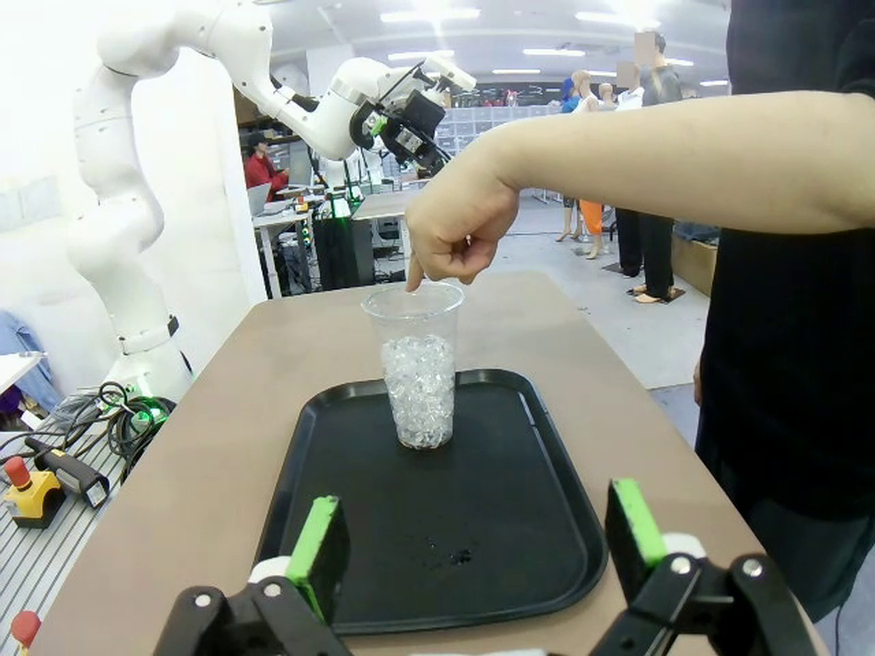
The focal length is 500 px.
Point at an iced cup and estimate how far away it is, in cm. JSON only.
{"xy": [414, 321], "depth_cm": 40.7}
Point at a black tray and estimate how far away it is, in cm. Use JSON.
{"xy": [475, 532], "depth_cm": 35.7}
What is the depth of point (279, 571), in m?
0.105
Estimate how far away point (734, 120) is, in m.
0.234
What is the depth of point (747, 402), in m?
0.438
